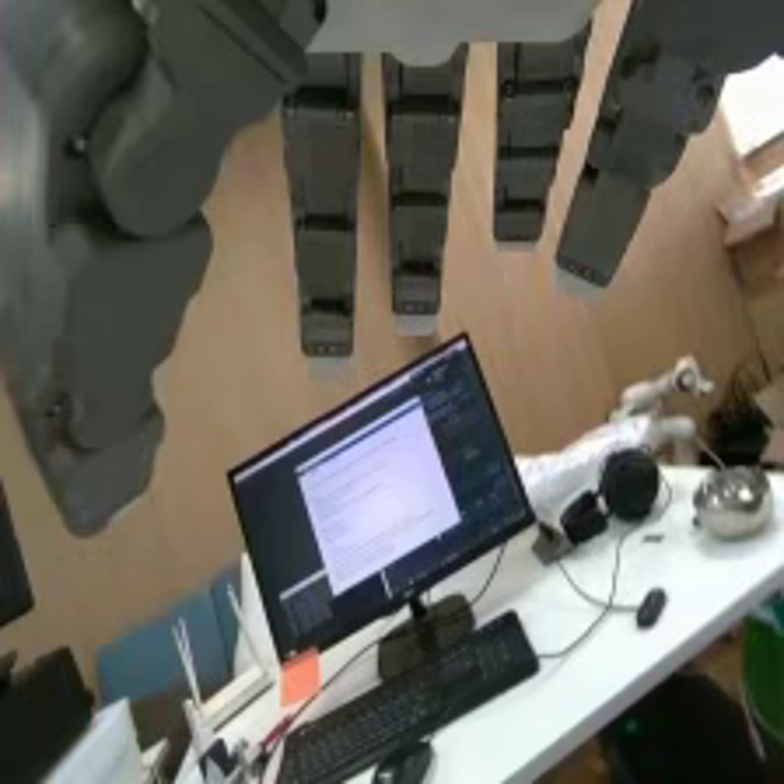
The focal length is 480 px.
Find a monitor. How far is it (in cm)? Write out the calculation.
Pixel: (411, 481)
Endpoints: (255, 573), (503, 428)
Size in the image = sqrt((503 - 255)^2 + (573 - 428)^2) = 287 px
Real size: about 53.3 cm
Depth = focal length * real size / size in the image = 480 * 53.3 / 287 = 89.1 cm
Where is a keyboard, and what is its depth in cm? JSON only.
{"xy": [337, 747], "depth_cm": 75.2}
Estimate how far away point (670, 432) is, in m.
2.498
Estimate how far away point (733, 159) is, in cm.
298.8
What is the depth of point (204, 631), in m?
2.167
